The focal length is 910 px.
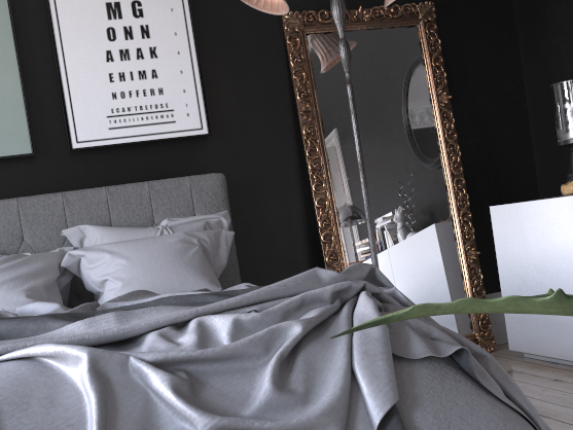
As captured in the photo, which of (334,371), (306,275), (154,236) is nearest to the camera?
(334,371)

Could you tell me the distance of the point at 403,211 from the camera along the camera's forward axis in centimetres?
549

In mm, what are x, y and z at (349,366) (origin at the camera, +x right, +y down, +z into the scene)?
(178, 430, 2558)

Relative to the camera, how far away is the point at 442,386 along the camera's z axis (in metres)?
2.63

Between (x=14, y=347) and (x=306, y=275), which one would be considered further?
(x=306, y=275)

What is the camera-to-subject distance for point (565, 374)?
176 inches

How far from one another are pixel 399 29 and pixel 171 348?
3.50 m

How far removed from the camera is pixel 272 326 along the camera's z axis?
8.64 ft

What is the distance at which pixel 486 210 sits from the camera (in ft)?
19.0

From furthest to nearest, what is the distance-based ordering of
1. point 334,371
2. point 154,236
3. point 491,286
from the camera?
1. point 491,286
2. point 154,236
3. point 334,371

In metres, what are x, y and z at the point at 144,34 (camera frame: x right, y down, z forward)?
(-0.79, -1.01, 5.22)

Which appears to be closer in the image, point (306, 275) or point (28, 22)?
point (306, 275)

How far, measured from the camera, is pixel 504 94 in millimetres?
5862

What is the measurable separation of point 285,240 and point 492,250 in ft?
4.50

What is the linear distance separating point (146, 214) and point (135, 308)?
211 cm

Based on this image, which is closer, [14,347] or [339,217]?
[14,347]

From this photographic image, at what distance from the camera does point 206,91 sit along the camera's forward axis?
5347 mm

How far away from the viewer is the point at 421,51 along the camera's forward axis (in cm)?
567

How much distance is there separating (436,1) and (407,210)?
1354 millimetres

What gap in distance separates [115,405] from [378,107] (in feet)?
11.3

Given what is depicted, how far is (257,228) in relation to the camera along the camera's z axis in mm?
5384

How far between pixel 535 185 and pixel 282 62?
72.3 inches

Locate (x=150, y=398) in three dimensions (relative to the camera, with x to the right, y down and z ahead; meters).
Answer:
(-0.37, 0.50, 2.49)
